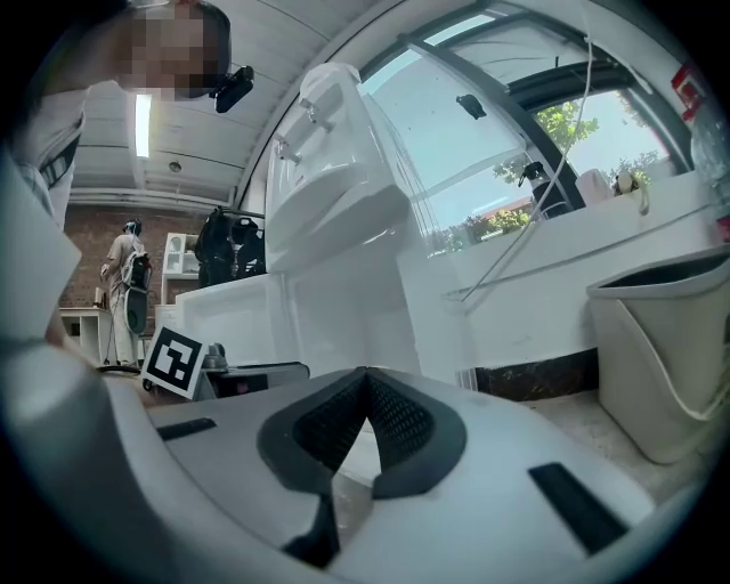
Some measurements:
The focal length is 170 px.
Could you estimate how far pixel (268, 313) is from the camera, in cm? 32.1 cm
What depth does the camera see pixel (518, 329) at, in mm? 293 mm
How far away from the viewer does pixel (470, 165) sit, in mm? 363 mm
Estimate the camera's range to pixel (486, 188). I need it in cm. 34.0 cm
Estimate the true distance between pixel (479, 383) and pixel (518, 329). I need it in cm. 15.6 cm
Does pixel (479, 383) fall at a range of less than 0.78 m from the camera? Yes
